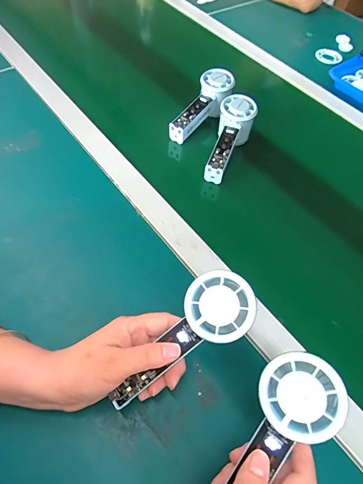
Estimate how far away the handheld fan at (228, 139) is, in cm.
52.1
